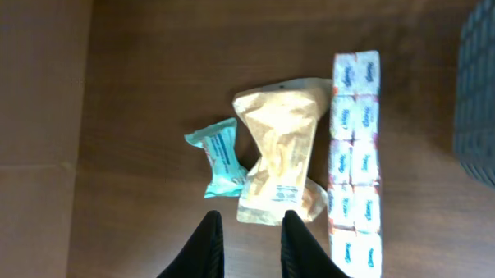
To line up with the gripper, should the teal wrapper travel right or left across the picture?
right
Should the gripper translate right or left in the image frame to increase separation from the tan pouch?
left
